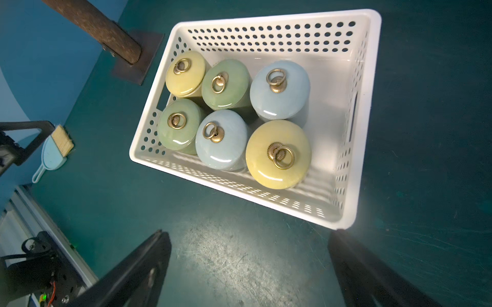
Tell me if the basket would slide into a 0.26 m opening without touching the sides. Yes or no?
No

Which of these two is further from the camera: the blue canister at column 280, row 87, the basket?
The basket

would the blue canister at column 280, row 87 be more than 0.03 m across
Yes or no?
Yes

